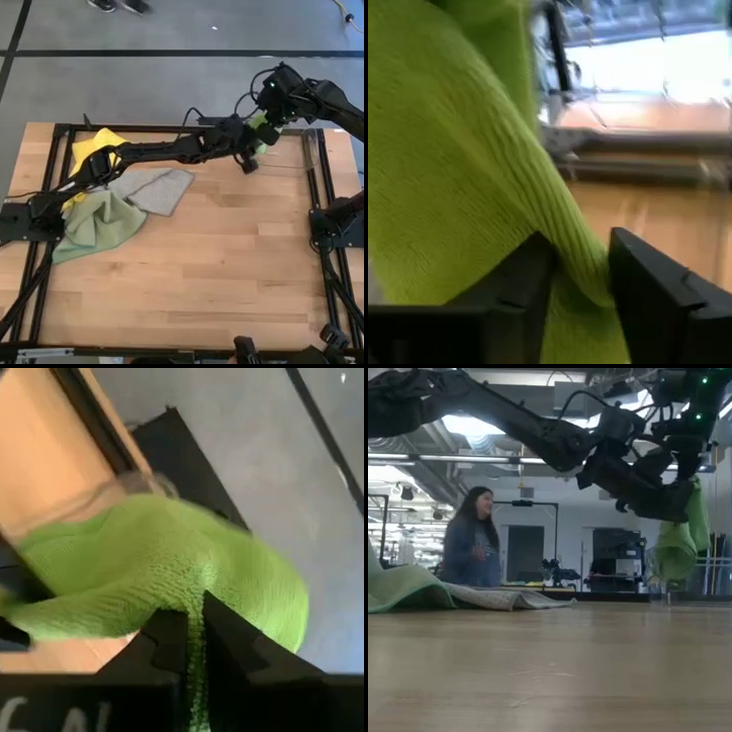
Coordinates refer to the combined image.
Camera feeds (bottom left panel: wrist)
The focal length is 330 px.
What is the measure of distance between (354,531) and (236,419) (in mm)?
762

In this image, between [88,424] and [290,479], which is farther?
[290,479]

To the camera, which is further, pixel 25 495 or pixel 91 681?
pixel 25 495

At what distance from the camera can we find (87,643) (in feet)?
1.014

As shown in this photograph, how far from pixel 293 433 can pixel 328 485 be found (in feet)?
0.934

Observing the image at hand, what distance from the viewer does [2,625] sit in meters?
0.149

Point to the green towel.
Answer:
[193, 625]

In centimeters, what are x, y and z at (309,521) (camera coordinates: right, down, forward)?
(55.6, -12.6, 146.0)

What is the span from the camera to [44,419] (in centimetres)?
30.5

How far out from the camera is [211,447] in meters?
1.298

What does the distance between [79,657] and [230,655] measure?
0.276 meters

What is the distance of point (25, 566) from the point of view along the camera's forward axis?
0.462 ft

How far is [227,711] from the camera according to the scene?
67 millimetres

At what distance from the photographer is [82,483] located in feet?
1.035

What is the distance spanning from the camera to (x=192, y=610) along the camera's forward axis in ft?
0.285

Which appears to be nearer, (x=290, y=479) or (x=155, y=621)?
(x=155, y=621)

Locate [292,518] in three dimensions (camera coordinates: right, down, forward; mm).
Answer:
(469, -132, 1424)

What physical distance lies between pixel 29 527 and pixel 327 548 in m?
1.429
